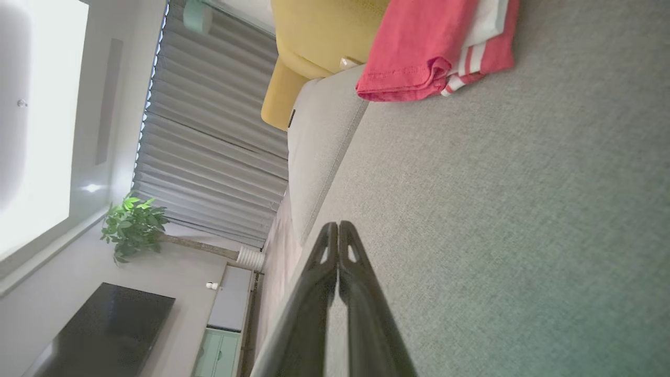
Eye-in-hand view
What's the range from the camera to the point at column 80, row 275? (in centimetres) Around 252.1 centimetres.
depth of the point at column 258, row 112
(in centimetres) Around 353.5 centimetres.
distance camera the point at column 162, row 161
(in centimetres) Around 356.9 centimetres.
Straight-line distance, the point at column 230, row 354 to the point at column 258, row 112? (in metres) Around 2.913 metres.
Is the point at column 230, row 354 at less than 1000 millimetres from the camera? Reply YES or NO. NO.
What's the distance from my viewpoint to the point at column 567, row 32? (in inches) Around 5.3 inches.
